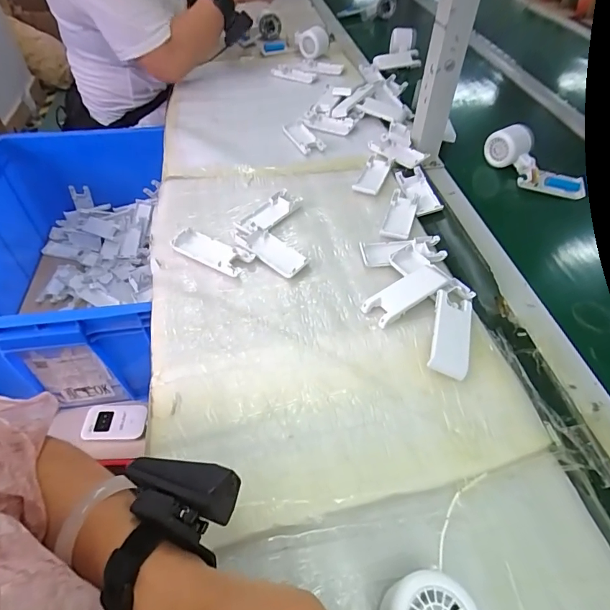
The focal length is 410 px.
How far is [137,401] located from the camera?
2.206 feet

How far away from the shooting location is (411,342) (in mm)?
436

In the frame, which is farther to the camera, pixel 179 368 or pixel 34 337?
pixel 34 337

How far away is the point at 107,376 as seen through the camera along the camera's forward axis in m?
0.622

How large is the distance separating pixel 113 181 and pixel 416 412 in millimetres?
821

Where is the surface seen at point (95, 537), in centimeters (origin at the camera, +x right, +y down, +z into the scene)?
(-13.2, 14.6, 25.8)

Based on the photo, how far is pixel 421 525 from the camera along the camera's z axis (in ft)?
1.080

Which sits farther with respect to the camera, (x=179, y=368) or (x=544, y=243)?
(x=544, y=243)

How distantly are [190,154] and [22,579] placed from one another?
64.6 cm

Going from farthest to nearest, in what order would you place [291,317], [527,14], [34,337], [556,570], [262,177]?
[527,14]
[262,177]
[34,337]
[291,317]
[556,570]

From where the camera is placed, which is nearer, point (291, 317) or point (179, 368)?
point (179, 368)

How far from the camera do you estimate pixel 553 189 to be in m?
0.643

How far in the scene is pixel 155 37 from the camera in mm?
762

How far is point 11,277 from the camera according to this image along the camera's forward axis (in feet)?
2.711

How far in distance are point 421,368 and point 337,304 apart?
0.121 meters

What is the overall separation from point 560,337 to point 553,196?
0.968 feet

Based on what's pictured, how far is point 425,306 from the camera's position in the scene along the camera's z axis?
18.41 inches

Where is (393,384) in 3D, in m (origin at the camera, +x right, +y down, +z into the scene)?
(0.087, 0.079, 0.406)

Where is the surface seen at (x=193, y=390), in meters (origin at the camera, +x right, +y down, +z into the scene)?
(-0.107, 0.082, 0.393)

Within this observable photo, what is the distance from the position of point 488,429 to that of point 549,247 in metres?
0.423

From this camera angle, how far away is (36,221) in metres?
0.877

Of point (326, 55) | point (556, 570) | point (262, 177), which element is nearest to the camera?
point (556, 570)

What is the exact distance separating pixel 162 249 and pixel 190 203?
10.4 centimetres
